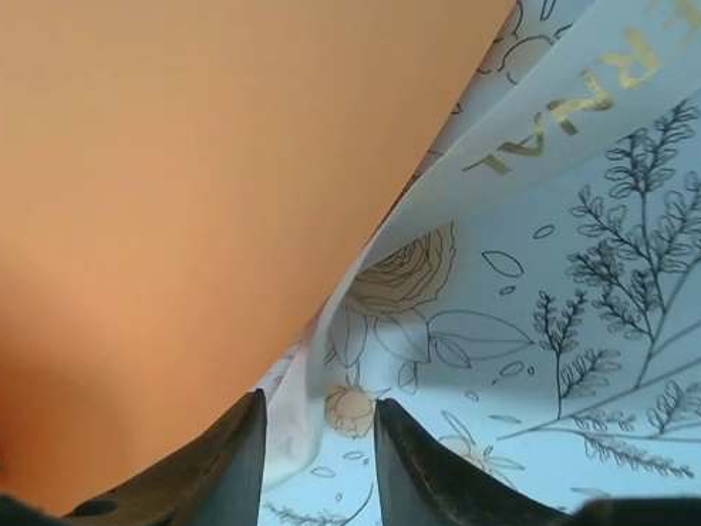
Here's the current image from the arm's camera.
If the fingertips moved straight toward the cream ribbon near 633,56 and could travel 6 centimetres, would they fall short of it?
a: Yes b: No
a
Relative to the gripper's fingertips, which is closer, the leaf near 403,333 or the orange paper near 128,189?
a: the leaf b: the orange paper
a
